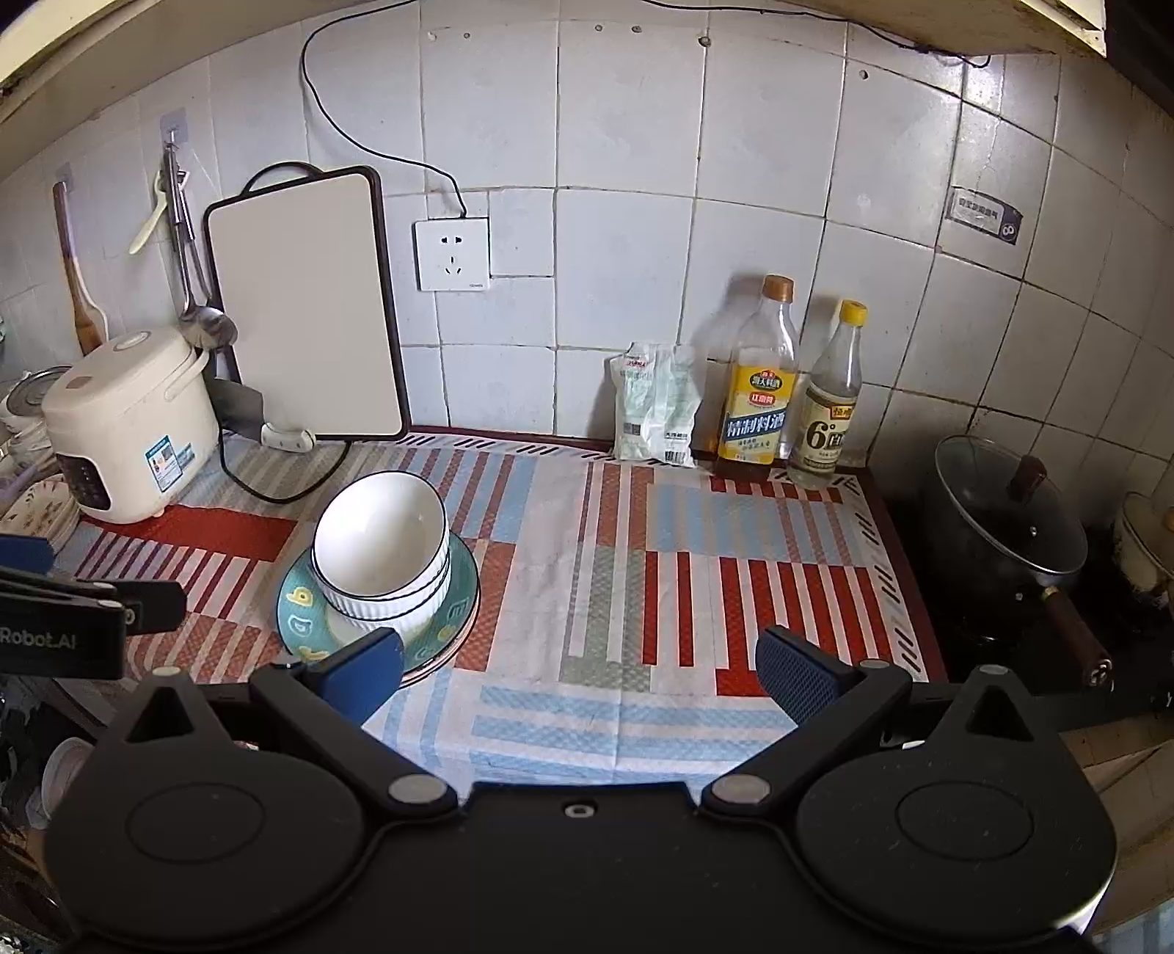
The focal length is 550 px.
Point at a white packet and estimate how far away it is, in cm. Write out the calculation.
Position in the image: (658, 389)
Edges: (655, 345), (655, 459)
Span in pixels = 459 - 345 = 114 px
Real span ~ 14.1 cm
Depth = focal length * real span / span in pixels = 550 * 14.1 / 114 = 68.0 cm
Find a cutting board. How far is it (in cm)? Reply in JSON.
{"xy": [299, 253], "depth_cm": 56.1}
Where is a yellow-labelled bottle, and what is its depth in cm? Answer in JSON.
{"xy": [756, 402], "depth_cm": 59.9}
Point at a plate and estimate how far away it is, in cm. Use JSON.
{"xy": [312, 634], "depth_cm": 45.9}
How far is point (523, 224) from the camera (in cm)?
55.3
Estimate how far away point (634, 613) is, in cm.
52.2
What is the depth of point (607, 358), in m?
0.661
